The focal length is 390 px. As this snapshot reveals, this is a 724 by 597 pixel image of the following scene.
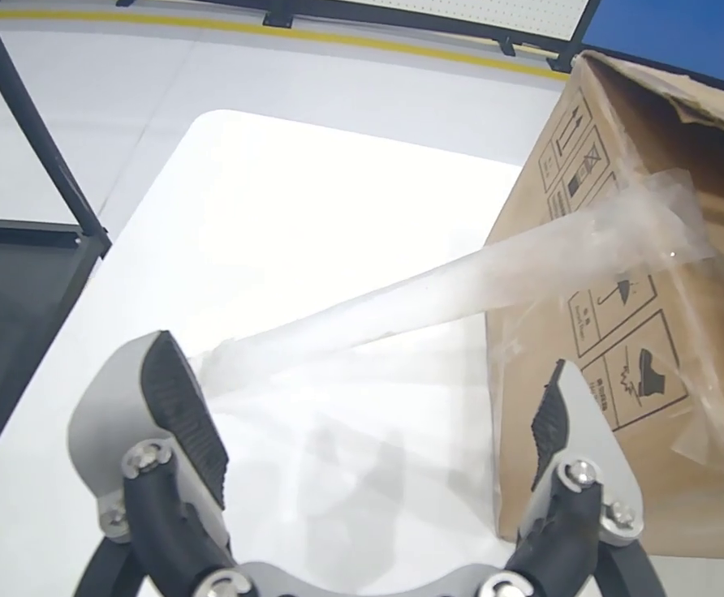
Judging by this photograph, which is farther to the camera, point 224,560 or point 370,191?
point 370,191

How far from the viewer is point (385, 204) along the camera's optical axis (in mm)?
383

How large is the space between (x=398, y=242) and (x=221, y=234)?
0.504 ft

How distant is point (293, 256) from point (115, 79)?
5.956ft

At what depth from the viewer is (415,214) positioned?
1.238ft

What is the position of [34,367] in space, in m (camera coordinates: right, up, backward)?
(-0.404, -0.083, -0.455)

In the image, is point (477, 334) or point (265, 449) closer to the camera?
point (265, 449)

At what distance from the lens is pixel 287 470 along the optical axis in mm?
226

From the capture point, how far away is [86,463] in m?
0.077

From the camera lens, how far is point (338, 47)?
194.1cm

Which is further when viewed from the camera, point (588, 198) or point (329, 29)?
point (329, 29)

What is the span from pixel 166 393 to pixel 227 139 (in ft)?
1.247

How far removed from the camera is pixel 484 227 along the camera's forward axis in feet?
1.227

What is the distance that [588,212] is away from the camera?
0.153m

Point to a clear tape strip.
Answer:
(404, 295)

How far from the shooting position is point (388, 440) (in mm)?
244

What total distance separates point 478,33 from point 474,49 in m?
0.080

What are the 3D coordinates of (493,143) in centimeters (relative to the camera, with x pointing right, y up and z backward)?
(52.3, 61.2, -160.0)
